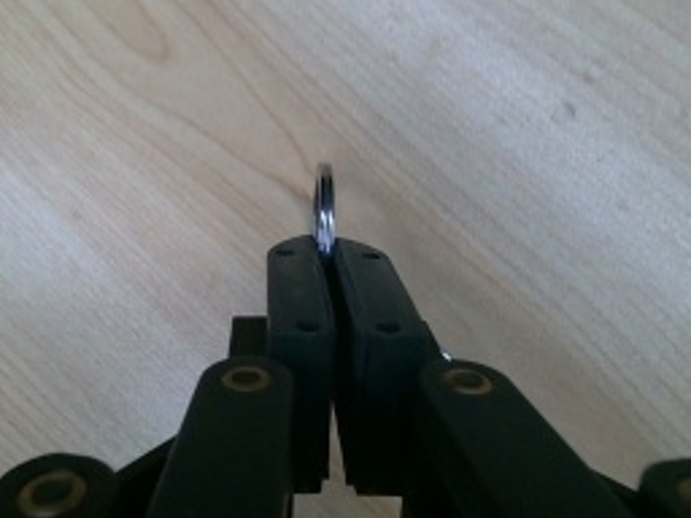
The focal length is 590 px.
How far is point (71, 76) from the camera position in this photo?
0.13 metres

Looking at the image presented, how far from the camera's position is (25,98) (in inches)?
4.99

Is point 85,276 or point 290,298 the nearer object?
point 290,298

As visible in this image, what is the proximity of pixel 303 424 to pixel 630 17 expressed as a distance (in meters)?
0.11

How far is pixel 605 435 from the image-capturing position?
4.96 inches

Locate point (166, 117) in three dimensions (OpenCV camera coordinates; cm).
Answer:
(-4.0, -3.2, 12.7)

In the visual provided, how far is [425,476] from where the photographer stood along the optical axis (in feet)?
0.24

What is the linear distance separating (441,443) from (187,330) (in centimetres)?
7.4

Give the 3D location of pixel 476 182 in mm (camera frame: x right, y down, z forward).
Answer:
(27, -16, 128)

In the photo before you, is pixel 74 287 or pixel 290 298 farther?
pixel 74 287

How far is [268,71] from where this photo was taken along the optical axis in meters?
0.13

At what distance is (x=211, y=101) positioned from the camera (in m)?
0.13

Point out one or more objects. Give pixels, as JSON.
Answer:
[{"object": "thin metal ring", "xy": [325, 206]}]

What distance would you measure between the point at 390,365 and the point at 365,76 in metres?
0.07

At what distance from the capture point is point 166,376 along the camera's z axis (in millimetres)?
125

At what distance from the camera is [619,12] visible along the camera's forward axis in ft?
0.42

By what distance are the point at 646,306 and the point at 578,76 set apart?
49 millimetres
